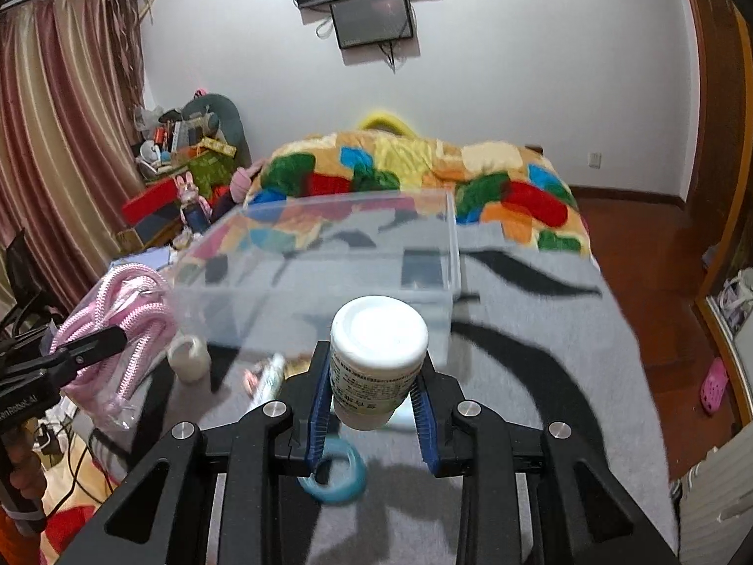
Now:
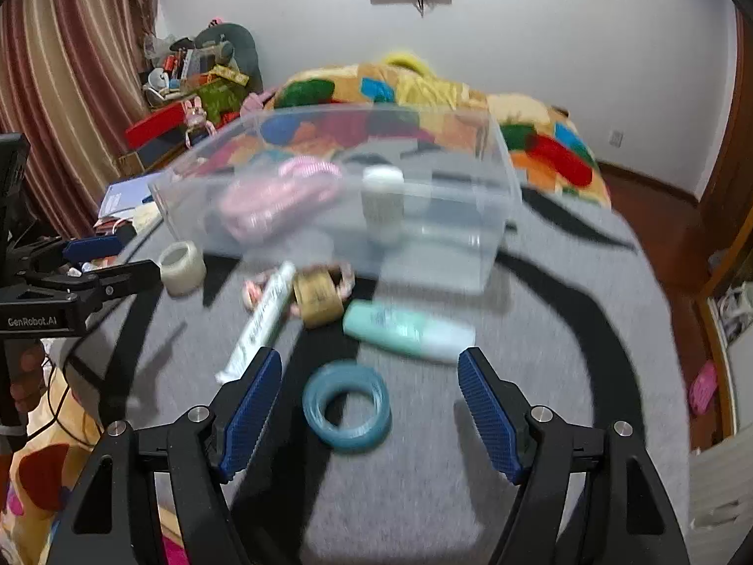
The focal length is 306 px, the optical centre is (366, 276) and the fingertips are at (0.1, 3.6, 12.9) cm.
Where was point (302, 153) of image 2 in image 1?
[290, 229]
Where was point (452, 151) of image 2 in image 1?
[426, 219]
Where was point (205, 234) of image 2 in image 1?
[207, 329]
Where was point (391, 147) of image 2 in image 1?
[371, 221]
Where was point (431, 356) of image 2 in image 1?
[399, 425]
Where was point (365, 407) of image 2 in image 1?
[346, 469]
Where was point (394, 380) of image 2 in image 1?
[369, 446]
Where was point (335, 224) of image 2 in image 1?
[317, 315]
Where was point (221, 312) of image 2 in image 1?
[226, 396]
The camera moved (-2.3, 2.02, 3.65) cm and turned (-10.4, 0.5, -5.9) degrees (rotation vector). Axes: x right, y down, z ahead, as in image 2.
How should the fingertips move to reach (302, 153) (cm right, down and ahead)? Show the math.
Match in image 1: (290, 229)
Lens distortion: too large to triangulate
Depth by eye: about 31.2 cm
Right of the camera: about -7.1 cm
Down from the camera: about -13.6 cm
Offset = (right, down, depth) - fingertips = (-7.1, -13.6, 31.2) - (0.1, 3.6, 12.9) = (-7.2, -17.2, 18.3) cm
Between the fingers? no
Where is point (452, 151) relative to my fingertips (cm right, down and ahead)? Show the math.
Match in image 1: (426, 219)
Lens distortion: too large to triangulate
Depth by eye: about 26.9 cm
Right of the camera: about 8.3 cm
Down from the camera: about -12.1 cm
Offset = (right, down, depth) - fingertips = (8.3, -12.1, 26.9) - (0.1, 3.6, 12.9) = (8.2, -15.7, 14.0) cm
Between the fingers? no
